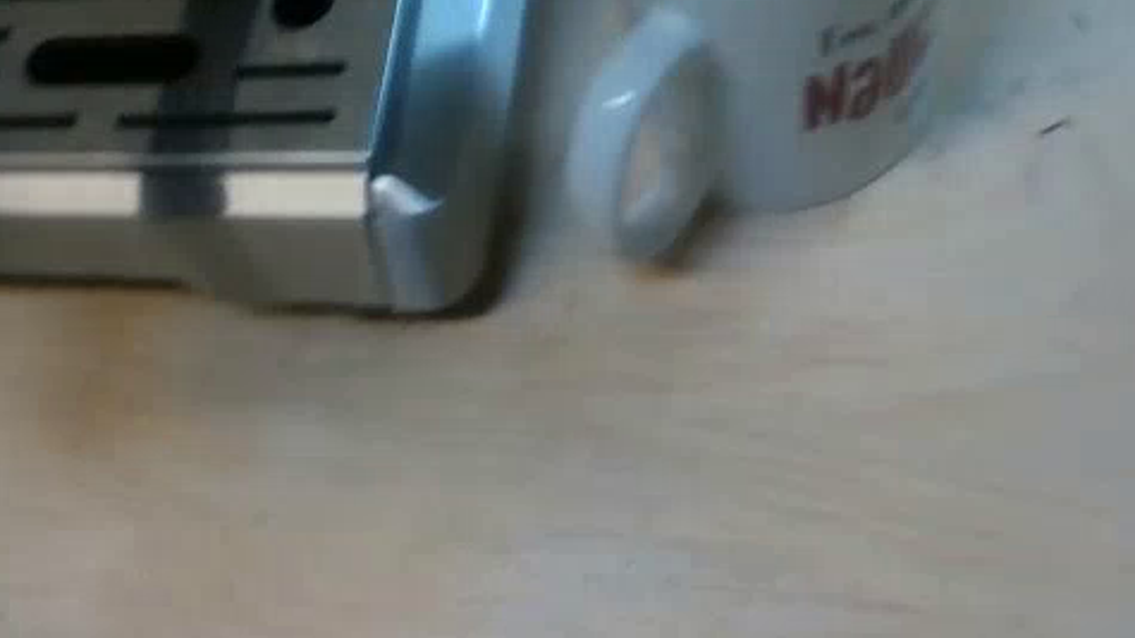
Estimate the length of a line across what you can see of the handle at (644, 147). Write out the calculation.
Physical size ≈ 5.2 cm
Opposite edges: (604, 229), (701, 37)
Size in pixels = √((701 − 604)² + (229 − 37)²) = 215 px
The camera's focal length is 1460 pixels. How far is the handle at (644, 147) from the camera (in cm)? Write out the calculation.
Depth = focal length × physical size / size in pixels = 1460 × 5.2 / 215 = 35.3 cm
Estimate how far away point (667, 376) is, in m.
0.409
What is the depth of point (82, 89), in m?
0.426
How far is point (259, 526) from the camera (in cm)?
42.3
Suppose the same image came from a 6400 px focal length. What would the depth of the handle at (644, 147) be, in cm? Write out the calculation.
Depth = focal length × physical size / size in pixels = 6400 × 5.2 / 215 = 154.8 cm
